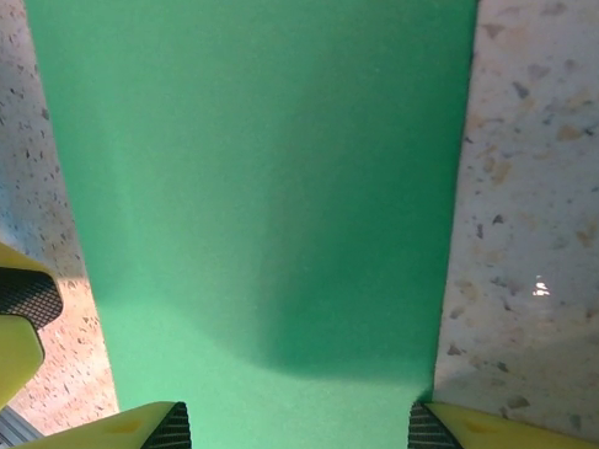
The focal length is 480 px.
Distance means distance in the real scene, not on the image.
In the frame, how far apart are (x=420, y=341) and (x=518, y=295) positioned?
0.067ft

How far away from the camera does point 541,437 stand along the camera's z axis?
0.071 metres

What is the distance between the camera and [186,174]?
0.350 ft

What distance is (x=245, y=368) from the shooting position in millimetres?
120

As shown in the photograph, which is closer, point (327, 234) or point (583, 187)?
point (583, 187)

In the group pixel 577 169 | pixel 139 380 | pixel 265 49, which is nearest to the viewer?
pixel 577 169

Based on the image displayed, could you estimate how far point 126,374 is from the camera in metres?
0.167

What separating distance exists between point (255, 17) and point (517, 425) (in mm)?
79

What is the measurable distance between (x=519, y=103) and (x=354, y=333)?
0.168 ft

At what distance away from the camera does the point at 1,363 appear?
0.364 ft

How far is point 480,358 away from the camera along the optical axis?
0.259 ft

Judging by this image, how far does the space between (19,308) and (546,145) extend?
150 mm

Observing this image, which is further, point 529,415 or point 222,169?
point 222,169

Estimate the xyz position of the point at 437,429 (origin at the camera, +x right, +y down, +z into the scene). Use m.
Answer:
(0.022, 0.033, 0.076)

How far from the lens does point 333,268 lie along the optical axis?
9.1 centimetres

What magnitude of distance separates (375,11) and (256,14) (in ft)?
0.073

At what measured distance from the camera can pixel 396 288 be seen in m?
0.084

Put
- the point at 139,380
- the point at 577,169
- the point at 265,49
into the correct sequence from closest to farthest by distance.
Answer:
the point at 577,169 < the point at 265,49 < the point at 139,380

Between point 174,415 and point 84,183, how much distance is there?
81 millimetres

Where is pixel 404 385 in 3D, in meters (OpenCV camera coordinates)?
(0.020, 0.031, 0.091)

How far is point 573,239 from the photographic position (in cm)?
6.4

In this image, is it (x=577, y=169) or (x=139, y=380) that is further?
(x=139, y=380)

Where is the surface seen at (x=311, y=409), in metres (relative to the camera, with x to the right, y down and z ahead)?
(0.003, 0.043, 0.110)
